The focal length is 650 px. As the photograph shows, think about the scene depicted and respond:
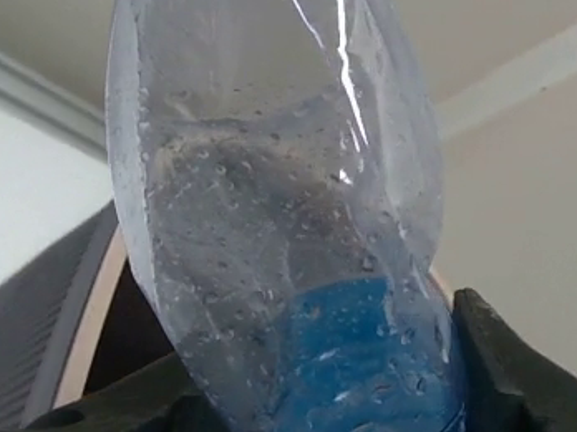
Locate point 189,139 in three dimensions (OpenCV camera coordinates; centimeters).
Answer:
(-1.3, -1.0, 9.0)

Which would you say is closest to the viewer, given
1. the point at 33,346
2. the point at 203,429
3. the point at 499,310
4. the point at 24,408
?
the point at 203,429

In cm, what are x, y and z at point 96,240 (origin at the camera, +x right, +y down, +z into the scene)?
(-6.6, 0.9, 24.3)

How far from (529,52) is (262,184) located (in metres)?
0.604

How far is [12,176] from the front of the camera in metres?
0.572

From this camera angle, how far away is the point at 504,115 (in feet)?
2.111

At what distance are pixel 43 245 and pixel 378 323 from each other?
0.519m

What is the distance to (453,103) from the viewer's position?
67.6 centimetres

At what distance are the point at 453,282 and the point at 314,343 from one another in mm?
539

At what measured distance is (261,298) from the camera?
9.3cm

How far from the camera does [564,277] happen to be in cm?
51.9

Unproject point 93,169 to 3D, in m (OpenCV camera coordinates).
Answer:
(-0.176, -0.043, 0.634)

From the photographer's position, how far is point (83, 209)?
1.998ft

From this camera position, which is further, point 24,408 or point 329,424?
point 24,408

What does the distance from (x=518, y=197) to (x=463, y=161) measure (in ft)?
0.294

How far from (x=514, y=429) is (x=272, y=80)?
0.173 feet

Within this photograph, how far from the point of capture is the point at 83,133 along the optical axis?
654 millimetres

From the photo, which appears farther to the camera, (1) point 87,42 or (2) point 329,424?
(1) point 87,42

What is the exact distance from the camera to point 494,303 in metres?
0.562

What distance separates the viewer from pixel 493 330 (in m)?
0.109

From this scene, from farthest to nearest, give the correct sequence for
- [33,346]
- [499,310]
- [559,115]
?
[559,115]
[499,310]
[33,346]

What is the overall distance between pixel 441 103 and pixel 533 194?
0.158 meters
